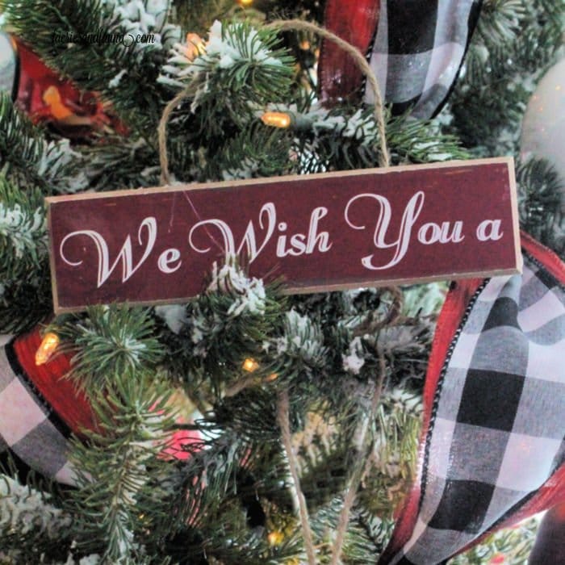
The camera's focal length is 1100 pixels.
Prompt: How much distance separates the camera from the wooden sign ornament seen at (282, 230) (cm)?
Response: roughly 36.4 centimetres

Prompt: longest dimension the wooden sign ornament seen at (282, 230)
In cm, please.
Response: roughly 15.5 centimetres

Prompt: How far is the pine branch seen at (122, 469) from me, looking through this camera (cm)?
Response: roughly 34.1 centimetres

